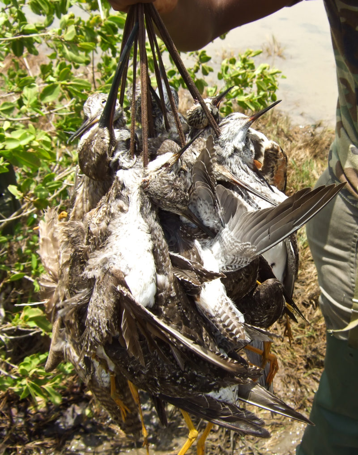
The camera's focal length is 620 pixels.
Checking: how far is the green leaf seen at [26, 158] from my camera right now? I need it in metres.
0.623 m
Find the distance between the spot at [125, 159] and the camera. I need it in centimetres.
49.8 cm
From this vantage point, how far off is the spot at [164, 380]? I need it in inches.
19.9 in
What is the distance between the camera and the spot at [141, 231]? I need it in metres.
0.478 m
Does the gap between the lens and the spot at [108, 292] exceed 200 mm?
Yes
